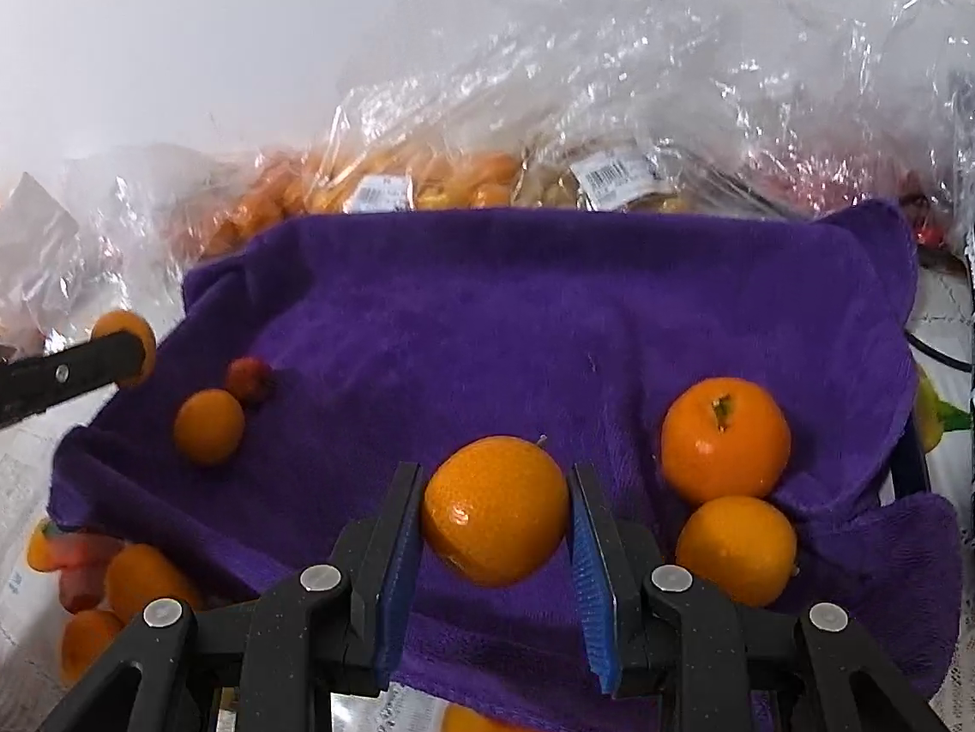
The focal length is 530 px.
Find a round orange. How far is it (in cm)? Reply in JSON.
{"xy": [494, 509], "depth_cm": 10.0}
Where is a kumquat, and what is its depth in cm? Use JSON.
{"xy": [208, 427], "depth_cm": 19.9}
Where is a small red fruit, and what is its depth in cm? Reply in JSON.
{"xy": [250, 378], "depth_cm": 23.0}
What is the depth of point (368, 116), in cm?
36.6
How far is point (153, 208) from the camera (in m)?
0.339
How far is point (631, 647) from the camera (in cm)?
6.6
